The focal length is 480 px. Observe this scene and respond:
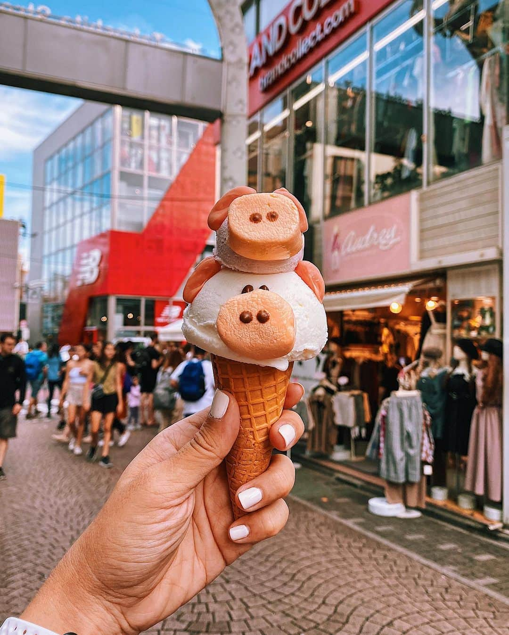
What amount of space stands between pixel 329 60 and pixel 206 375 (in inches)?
306

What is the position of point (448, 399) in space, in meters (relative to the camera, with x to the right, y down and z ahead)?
(2.56, 1.08, 6.36)

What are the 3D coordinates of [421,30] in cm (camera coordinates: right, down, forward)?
(283, -486, 820)

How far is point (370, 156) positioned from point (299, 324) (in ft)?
28.3

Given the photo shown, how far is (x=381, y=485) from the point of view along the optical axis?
7.27 m

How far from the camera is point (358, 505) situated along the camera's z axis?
667 cm

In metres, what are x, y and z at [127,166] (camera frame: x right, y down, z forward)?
(-7.32, -8.69, 27.77)

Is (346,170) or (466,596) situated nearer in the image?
(466,596)

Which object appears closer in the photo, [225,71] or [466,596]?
[466,596]

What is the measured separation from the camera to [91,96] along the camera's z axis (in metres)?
9.02

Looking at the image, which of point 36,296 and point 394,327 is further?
point 36,296

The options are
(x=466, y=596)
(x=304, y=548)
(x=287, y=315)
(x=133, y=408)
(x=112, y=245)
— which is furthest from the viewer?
(x=112, y=245)

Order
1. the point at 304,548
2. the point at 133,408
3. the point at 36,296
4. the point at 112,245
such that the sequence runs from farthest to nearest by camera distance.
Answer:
the point at 36,296
the point at 112,245
the point at 133,408
the point at 304,548

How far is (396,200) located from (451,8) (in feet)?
9.84

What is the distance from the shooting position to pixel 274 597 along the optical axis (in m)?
4.09

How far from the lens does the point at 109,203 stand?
1072 inches

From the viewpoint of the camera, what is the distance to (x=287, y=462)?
6.11 feet

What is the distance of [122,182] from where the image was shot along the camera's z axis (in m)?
27.7

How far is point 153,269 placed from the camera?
25.5 meters

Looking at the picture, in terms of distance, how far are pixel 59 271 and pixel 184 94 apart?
27.0 metres

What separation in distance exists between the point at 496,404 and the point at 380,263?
3913 millimetres

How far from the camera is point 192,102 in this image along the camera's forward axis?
895cm

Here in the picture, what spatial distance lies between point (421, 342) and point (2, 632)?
25.3ft
